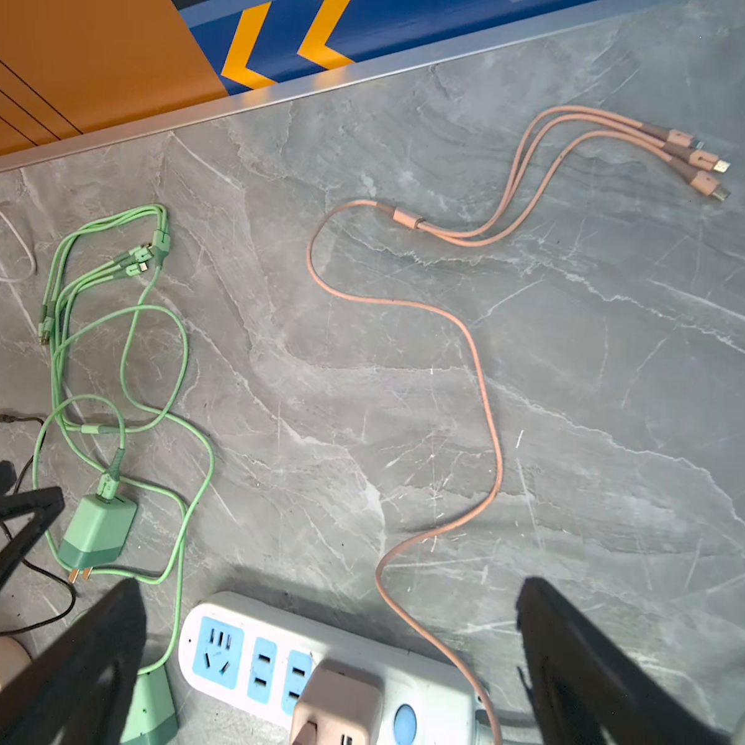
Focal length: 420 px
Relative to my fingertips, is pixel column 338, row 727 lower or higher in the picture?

Lower.

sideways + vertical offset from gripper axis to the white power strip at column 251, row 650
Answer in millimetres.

53 mm left, 190 mm down.

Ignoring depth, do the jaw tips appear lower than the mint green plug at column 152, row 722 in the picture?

No.

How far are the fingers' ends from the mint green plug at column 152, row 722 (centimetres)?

~29.0 cm.

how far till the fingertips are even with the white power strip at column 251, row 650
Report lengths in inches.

~4.1 in.

